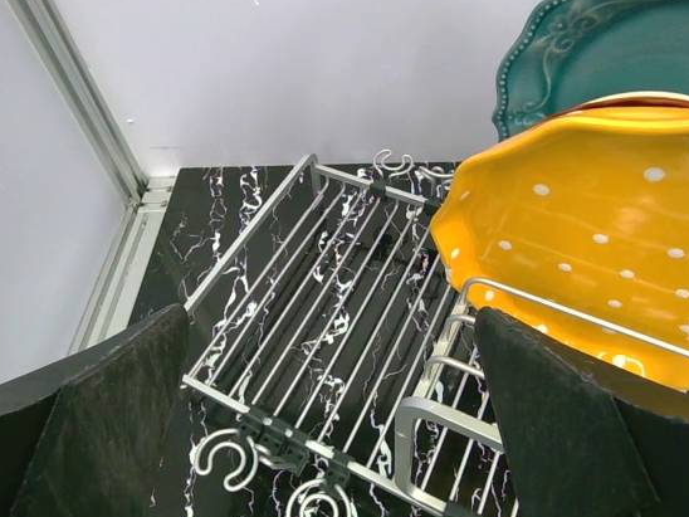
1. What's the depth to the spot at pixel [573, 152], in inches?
8.0
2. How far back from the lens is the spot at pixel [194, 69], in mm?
584
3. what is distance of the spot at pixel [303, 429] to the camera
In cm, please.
47.3
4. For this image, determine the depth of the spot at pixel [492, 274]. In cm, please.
29.8
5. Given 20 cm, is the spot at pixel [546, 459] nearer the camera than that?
Yes
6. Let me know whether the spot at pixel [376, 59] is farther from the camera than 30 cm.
Yes
